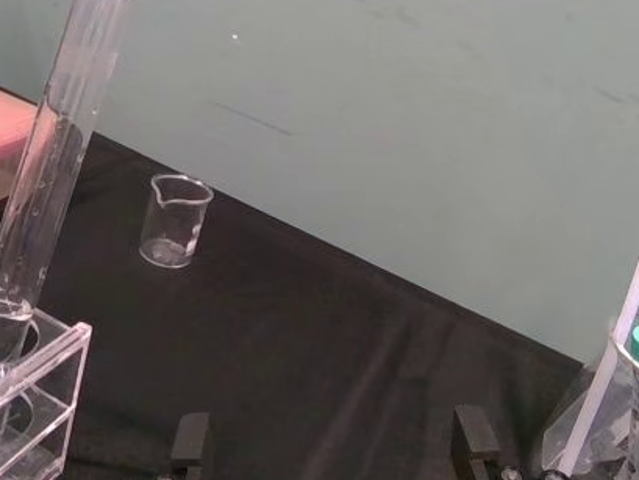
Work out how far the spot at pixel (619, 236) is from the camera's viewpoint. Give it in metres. 0.70 metres, roughly.
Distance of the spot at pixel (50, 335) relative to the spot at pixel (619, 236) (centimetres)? Straight line: 65 centimetres.
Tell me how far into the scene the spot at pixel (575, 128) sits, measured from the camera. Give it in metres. I'd say 0.67 metres.
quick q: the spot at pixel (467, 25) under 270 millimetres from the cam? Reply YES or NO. NO
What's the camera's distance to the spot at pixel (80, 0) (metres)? Looks like 0.18 metres.
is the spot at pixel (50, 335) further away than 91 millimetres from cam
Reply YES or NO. YES
